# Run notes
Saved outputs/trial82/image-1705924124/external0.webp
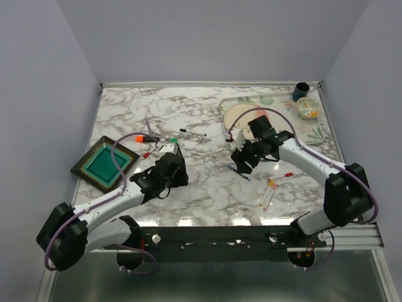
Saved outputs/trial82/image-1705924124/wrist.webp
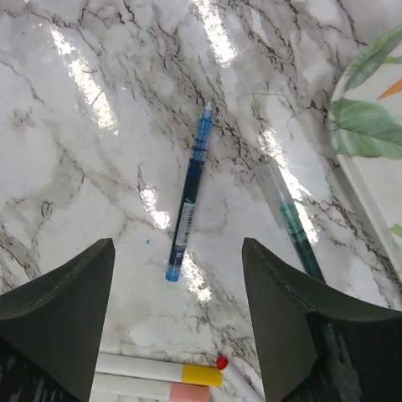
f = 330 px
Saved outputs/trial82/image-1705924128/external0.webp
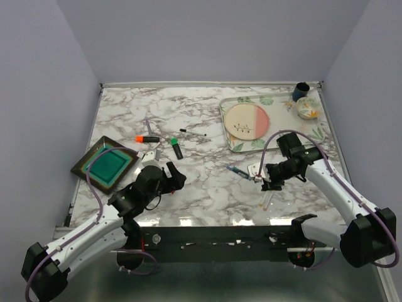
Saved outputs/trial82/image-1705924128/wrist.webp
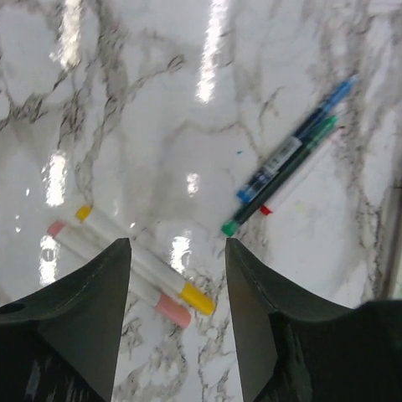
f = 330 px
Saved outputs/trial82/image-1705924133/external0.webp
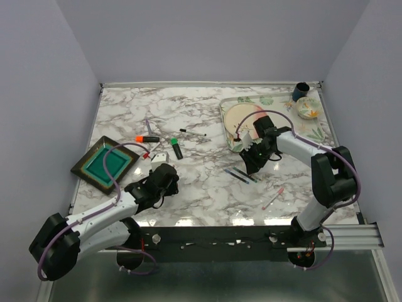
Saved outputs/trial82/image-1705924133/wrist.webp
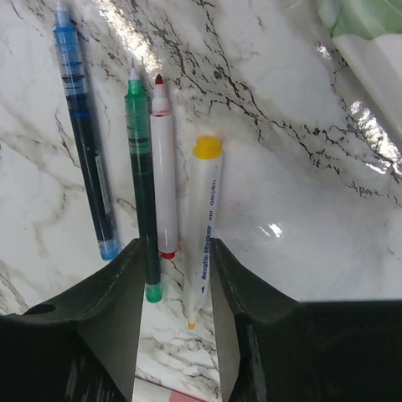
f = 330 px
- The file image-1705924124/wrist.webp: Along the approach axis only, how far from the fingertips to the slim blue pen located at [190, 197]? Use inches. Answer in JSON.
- {"result_in": 2}
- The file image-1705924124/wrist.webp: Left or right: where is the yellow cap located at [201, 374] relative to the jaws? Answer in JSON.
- {"result": "right"}
